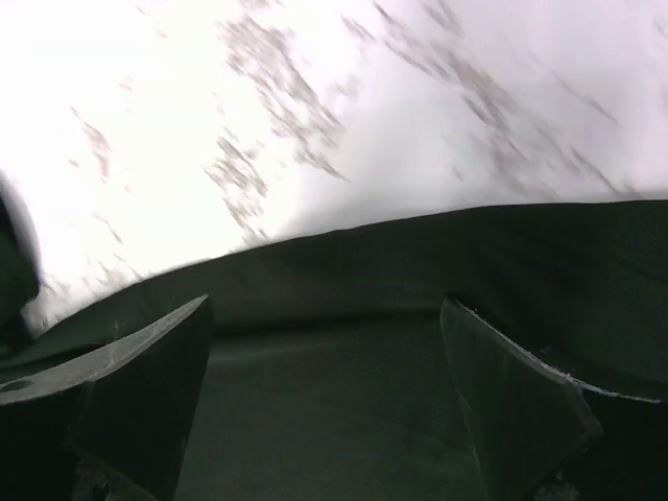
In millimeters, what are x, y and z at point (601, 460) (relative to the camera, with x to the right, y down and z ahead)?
(42, 33, 63)

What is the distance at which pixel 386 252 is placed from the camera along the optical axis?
15.6cm

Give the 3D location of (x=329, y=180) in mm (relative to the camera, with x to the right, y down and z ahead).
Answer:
(-1, -27, 157)

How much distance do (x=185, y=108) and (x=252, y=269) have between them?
0.07m

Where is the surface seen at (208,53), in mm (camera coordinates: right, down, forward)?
(-50, -80, 163)

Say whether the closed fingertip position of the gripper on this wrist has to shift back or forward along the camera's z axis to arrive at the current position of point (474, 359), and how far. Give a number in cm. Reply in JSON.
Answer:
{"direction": "back", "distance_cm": 3.1}

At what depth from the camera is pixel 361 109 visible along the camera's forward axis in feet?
0.48

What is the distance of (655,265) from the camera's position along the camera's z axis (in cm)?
12.4

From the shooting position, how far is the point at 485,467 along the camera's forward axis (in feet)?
0.36

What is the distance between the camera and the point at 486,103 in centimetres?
13.1

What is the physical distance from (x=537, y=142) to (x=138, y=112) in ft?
0.54

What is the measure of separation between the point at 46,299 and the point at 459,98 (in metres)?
0.25

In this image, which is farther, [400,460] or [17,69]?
[17,69]

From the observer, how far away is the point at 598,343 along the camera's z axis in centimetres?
13.6

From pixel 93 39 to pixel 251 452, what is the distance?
212 mm

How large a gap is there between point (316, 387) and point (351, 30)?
14.6 cm

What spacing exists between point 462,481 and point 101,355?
0.489ft

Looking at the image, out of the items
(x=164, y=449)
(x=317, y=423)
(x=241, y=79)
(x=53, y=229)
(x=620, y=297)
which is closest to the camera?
(x=164, y=449)

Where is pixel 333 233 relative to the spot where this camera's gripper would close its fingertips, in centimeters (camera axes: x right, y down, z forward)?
(0.2, -2.8, 1.3)

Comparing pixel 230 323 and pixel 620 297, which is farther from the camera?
pixel 230 323

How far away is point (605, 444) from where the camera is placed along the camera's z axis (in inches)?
2.42

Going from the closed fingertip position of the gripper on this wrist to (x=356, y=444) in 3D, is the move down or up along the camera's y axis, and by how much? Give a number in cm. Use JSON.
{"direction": "down", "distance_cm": 6.6}

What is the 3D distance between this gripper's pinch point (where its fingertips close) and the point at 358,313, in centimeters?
2.3

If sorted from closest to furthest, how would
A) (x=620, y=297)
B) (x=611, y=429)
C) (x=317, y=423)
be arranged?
1. (x=611, y=429)
2. (x=620, y=297)
3. (x=317, y=423)

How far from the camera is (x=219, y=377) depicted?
204 millimetres

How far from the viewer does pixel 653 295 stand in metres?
0.13

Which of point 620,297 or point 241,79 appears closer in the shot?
point 620,297
